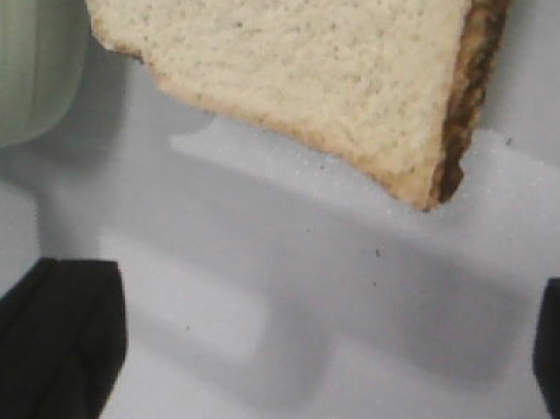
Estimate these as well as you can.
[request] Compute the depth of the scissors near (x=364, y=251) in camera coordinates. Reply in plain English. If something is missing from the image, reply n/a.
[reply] n/a
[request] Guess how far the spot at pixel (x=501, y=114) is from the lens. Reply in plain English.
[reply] In this image, the depth of the spot at pixel (x=501, y=114) is roughly 16.7 centimetres.
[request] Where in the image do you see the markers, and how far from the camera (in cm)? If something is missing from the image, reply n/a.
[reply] n/a
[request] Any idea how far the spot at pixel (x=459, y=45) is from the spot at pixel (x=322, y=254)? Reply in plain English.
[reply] The 3D distance between the spot at pixel (x=459, y=45) and the spot at pixel (x=322, y=254) comes to 9.6 centimetres.
